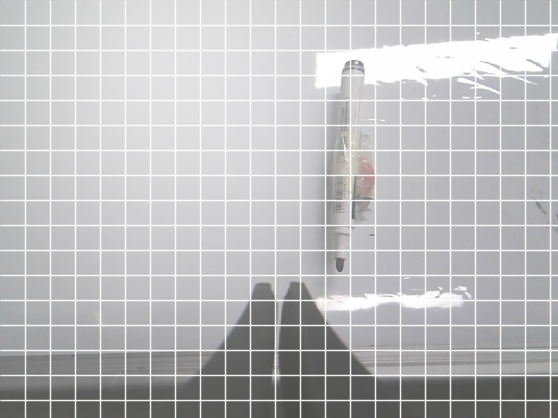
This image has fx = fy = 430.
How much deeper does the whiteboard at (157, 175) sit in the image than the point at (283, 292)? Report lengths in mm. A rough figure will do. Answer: 177 mm
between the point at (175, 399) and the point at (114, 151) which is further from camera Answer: the point at (114, 151)
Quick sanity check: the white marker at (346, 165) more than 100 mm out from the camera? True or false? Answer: true
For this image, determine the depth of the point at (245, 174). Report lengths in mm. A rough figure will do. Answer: 284 mm
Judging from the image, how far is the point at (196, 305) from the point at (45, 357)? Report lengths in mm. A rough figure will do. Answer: 89 mm
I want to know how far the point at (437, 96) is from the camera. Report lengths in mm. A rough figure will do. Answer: 301 mm
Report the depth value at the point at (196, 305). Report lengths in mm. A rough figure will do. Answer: 260 mm
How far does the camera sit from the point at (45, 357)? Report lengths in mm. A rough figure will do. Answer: 250 mm
